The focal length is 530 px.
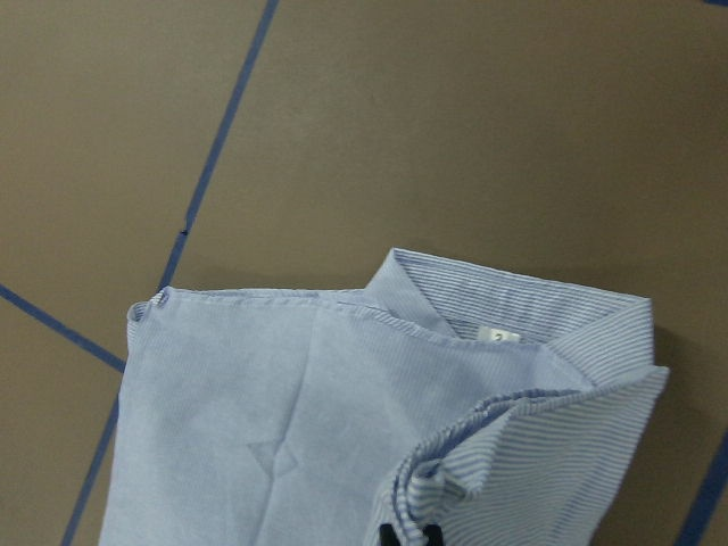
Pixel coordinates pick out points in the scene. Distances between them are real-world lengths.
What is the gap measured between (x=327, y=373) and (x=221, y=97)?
242 millimetres

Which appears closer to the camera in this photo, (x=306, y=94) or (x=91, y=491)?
(x=306, y=94)

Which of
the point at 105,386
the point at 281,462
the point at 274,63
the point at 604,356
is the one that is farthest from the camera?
the point at 105,386

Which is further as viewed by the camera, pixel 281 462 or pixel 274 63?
pixel 274 63

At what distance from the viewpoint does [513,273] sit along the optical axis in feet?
1.06

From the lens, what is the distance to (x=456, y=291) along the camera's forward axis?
13.09 inches

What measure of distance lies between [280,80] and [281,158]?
6.4cm

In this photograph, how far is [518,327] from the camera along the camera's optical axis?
318 millimetres

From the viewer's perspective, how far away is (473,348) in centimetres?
32.4

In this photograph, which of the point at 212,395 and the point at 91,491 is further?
the point at 91,491

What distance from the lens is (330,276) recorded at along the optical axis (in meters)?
0.38

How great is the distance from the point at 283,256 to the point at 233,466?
0.511ft

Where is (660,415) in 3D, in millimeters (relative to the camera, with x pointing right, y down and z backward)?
(167, 82, -297)

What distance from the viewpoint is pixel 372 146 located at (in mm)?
376

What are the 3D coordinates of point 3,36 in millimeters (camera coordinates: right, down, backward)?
(-373, -242, -538)

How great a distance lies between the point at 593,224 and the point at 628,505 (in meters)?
0.16

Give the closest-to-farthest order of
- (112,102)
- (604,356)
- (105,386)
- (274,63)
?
(604,356), (274,63), (105,386), (112,102)

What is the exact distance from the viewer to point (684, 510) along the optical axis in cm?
28.9

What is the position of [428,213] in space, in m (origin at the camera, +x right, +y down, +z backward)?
(0.042, -0.039, -0.353)

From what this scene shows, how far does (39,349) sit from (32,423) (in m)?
0.07

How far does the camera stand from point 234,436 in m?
0.38

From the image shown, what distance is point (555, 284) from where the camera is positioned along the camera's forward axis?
1.008ft

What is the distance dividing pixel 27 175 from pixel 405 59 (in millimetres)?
381
